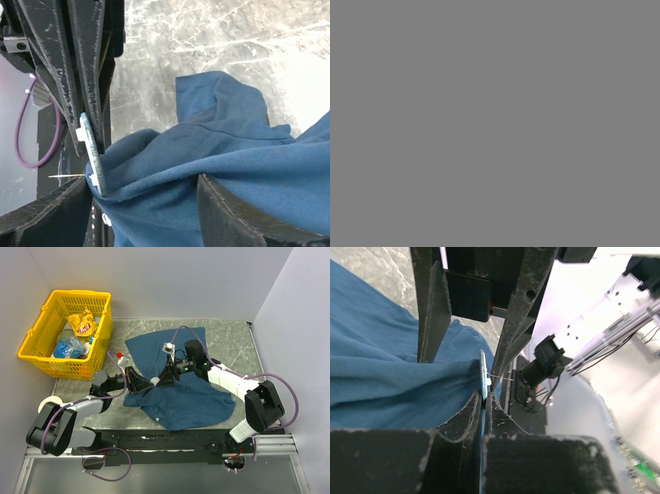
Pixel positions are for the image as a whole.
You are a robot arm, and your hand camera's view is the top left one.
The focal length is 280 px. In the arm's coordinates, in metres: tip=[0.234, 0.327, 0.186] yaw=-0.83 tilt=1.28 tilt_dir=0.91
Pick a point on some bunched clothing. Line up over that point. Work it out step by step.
Bunched clothing: at (161, 180)
Where the gripper would land: (143, 179)
Offset right in the image ≈ 0.010 m
Offset up in the image ≈ -0.002 m
Image right, in the arm's axes = (cos(yaw), sin(yaw)) = (cos(-0.83), sin(-0.83)) = (0.675, -0.738)
Image up, in the arm's axes = (-sin(yaw), cos(yaw)) = (0.738, 0.675)
Move = offset right · image right + offset up · image up = 0.010 · (0.675, -0.738) + (-0.002) · (0.738, 0.675) = (0.005, -0.009) m
Target = tip + move = (0.234, 0.327) + (0.005, -0.009) = (0.239, 0.318) m
Distance to move = √(0.005² + (-0.009)²) = 0.010 m
Lined up before moving (within 0.02 m)? 0.010 < 0.02, so yes
